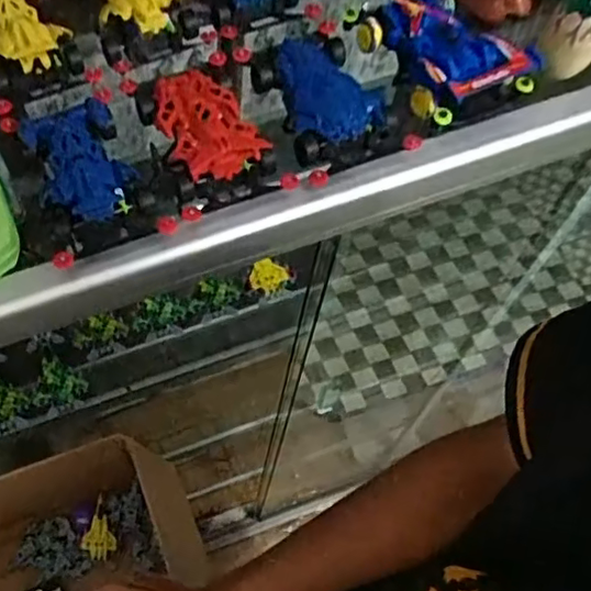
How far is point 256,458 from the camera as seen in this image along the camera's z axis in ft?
4.389

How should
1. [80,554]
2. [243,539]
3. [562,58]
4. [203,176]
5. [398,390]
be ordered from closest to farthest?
1. [203,176]
2. [562,58]
3. [80,554]
4. [243,539]
5. [398,390]

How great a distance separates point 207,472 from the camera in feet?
4.346

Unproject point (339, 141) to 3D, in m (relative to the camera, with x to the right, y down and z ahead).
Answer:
(0.028, -0.104, 0.505)

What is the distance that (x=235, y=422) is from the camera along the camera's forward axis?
1.269m

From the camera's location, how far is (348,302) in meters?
1.730

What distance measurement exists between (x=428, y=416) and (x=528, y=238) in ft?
2.629

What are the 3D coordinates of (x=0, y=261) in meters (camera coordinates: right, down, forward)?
(-0.200, -0.021, 0.418)

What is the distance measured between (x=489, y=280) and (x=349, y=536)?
1.512 metres

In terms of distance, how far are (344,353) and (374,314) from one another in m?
0.142

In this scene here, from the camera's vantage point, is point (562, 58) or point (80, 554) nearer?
point (562, 58)

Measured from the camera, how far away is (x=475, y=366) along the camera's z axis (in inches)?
67.28

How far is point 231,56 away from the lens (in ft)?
1.821

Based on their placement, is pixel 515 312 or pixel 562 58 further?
pixel 515 312

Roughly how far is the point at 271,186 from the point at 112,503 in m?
0.450

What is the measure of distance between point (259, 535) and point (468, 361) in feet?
2.326

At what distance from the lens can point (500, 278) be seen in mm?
1854

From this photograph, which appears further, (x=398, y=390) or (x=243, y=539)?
(x=398, y=390)

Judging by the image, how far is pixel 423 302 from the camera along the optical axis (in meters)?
1.782

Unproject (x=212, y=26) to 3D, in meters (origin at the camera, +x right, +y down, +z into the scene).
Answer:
(-0.072, -0.206, 0.562)

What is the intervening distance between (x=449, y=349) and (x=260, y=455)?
24.88 inches

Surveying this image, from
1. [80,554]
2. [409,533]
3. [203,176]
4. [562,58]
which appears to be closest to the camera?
[409,533]

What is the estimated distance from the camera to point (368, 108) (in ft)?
1.694
